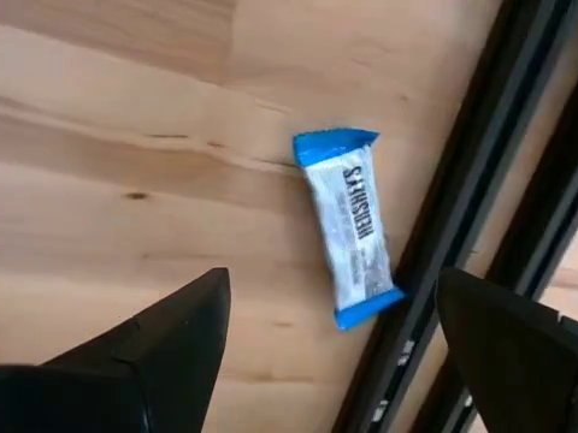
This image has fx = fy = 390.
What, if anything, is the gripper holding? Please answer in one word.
Nothing

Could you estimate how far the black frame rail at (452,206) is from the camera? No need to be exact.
17 cm.

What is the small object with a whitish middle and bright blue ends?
A wrapped Hershey's bar

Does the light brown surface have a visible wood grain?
Yes, it does.

